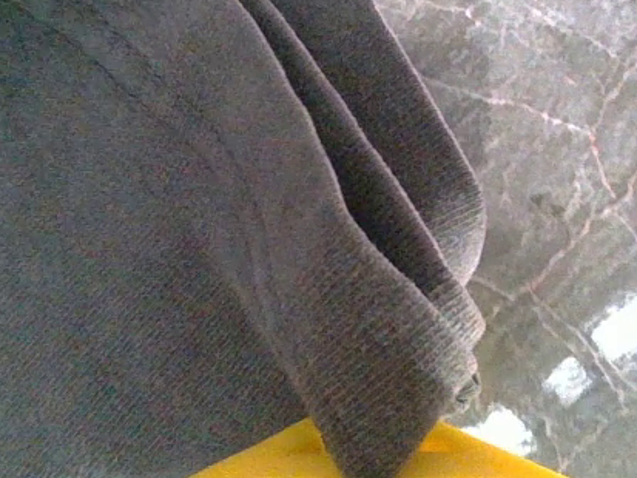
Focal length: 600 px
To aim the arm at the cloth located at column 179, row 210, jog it 32 millimeters to the left and 31 millimeters up.
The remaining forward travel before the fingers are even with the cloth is 19 millimeters.
